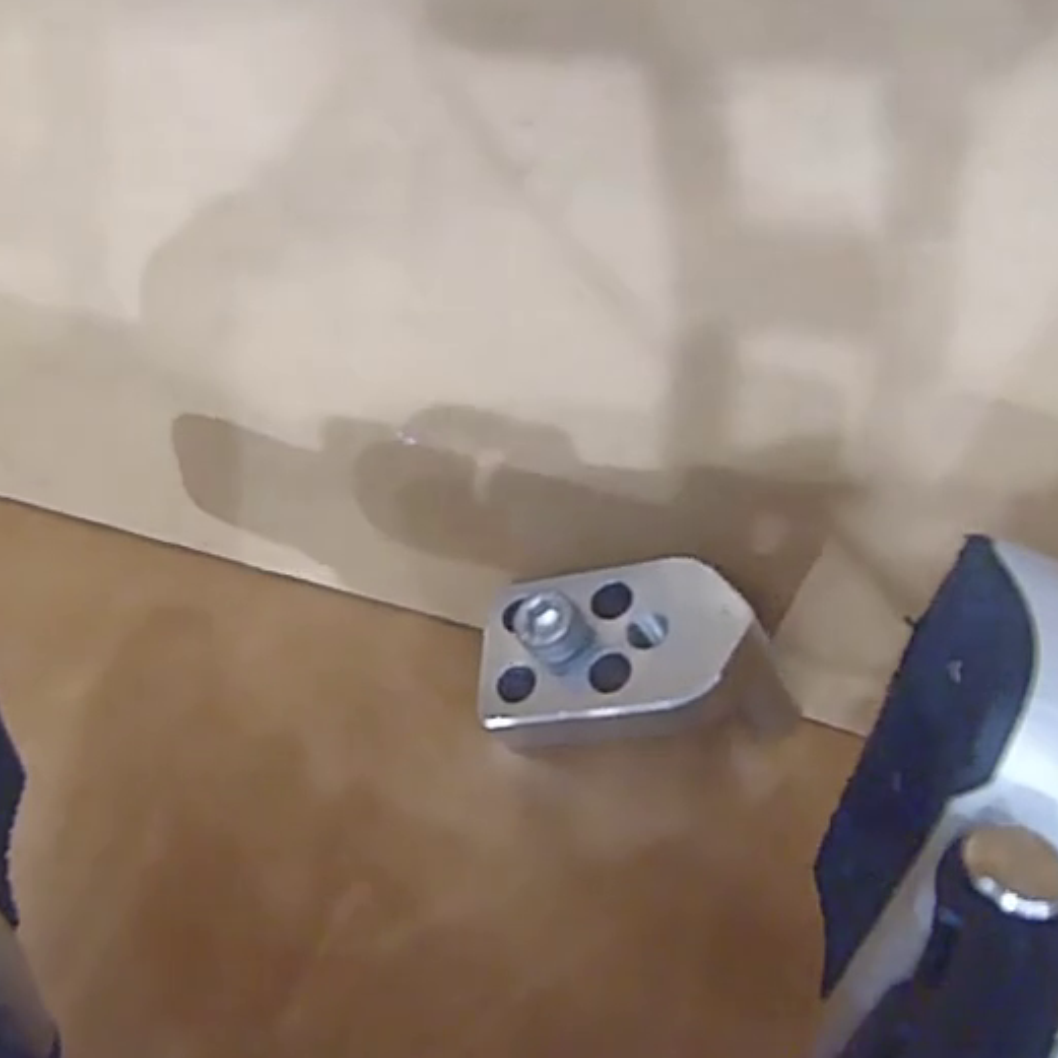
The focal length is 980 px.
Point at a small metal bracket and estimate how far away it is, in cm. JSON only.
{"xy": [612, 650], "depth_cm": 14.4}
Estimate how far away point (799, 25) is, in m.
0.10
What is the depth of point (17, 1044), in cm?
7.3
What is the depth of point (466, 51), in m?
0.11
